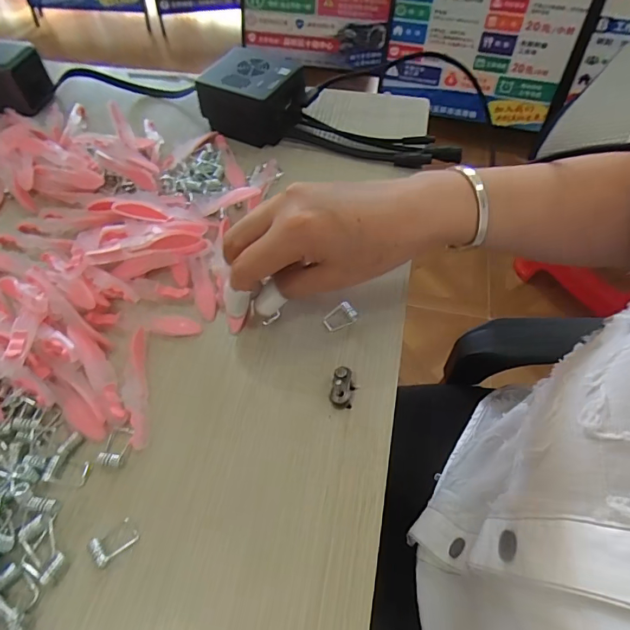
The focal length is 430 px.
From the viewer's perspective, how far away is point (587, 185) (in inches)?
11.27

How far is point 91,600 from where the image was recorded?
211 millimetres

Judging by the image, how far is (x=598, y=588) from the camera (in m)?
0.168

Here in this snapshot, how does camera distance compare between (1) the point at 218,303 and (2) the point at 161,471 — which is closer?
(2) the point at 161,471

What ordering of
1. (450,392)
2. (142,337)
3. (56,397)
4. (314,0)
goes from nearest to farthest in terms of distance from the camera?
(56,397) < (142,337) < (450,392) < (314,0)

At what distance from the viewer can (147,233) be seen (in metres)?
0.307

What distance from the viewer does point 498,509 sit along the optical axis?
0.792ft

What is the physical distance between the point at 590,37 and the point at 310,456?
160.1cm

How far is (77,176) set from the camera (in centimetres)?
35.7

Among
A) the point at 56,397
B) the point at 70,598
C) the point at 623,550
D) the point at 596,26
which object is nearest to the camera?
the point at 623,550

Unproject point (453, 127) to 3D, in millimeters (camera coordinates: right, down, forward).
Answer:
(476, -644, 1491)

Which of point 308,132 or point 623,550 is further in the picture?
point 308,132

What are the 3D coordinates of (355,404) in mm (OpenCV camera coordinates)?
(25, 55, 269)

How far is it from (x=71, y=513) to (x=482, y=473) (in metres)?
0.284

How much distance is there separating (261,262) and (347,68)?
1753 mm

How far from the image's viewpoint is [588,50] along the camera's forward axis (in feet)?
4.299

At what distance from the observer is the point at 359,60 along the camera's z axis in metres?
1.675

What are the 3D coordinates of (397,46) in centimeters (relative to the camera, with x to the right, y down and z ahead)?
(27.5, -89.0, 144.1)

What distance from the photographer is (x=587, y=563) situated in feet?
0.575

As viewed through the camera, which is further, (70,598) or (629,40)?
(629,40)

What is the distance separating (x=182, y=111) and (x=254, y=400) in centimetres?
34.1

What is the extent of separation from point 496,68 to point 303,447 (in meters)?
1.542

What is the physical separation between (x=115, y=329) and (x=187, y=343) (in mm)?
52
